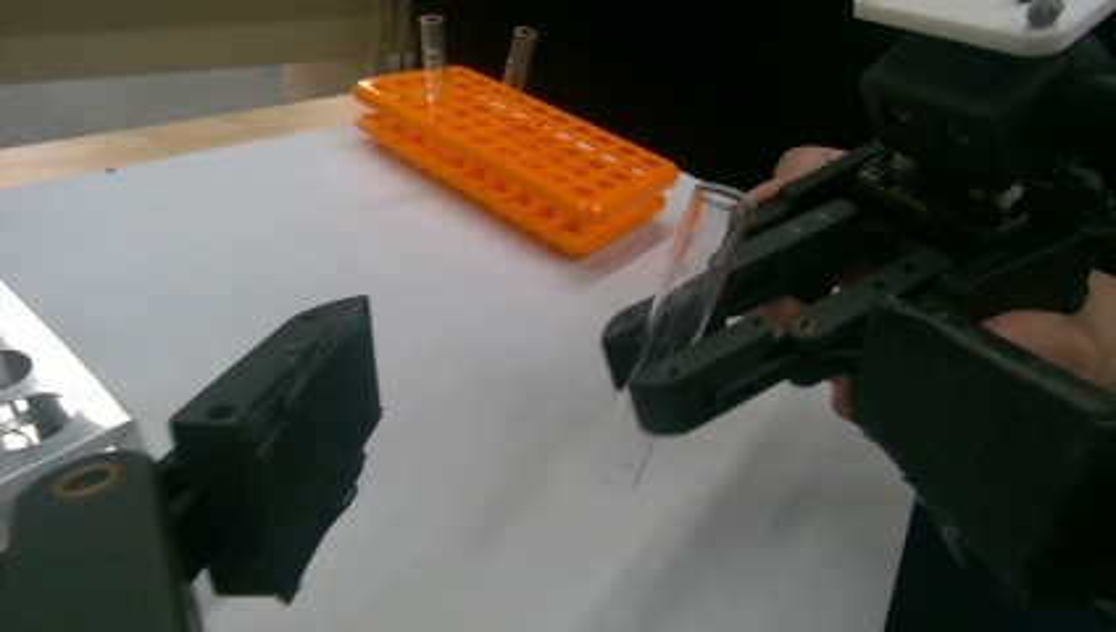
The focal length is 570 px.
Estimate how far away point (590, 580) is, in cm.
21.6
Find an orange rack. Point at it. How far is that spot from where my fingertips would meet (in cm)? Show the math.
Where the fingertips would meet: pixel (610, 348), depth: about 11.2 cm
Orange rack: pixel (559, 177), depth: about 38.6 cm
Ahead = object depth - fingertip depth = 38.6 - 11.2 = 27.4 cm
Right of the fingertips: about -0.8 cm
Down from the fingertips: about -9.9 cm
Straight-line distance = sqrt(ahead^2 + right^2 + down^2) = sqrt(27.4^2 + (-0.8)^2 + (-9.9)^2) = 29.1 cm
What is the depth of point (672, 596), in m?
0.218
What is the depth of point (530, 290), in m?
0.356
